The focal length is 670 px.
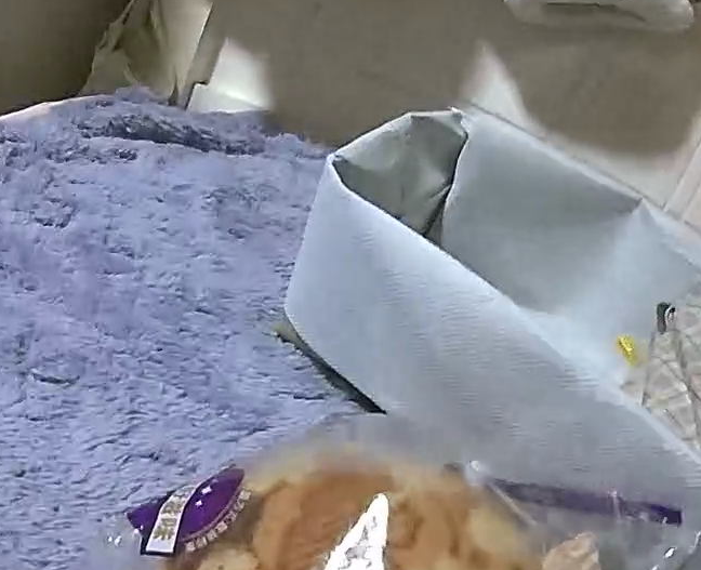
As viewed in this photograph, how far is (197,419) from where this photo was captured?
0.672ft

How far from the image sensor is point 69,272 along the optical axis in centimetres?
24.8

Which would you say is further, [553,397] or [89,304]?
[89,304]

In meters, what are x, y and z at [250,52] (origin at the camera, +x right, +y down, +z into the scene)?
(-0.084, -0.209, 0.560)

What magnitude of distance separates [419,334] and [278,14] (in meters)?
0.430

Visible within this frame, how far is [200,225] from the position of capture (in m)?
0.322

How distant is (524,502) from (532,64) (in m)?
0.401

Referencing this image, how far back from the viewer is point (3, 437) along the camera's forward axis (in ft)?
0.549

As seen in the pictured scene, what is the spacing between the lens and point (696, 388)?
0.181 m

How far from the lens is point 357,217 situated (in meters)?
0.202

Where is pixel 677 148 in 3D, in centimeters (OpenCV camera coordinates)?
(23.7, -11.4, 44.6)

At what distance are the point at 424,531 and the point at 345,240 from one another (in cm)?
10.4

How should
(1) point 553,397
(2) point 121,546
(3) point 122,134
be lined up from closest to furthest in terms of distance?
(2) point 121,546 < (1) point 553,397 < (3) point 122,134

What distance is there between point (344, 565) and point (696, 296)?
16.1cm

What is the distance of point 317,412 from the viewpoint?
23.0cm

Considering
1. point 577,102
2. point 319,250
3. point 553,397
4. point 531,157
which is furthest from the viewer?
point 577,102

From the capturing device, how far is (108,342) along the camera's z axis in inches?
8.72

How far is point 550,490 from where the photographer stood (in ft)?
0.558

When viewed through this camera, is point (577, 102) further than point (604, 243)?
Yes

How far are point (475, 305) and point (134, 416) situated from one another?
0.107 m

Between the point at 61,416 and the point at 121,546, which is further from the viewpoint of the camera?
the point at 61,416

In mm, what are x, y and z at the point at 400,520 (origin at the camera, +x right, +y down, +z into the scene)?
(11, 50, 134)

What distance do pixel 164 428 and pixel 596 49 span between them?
0.418 metres
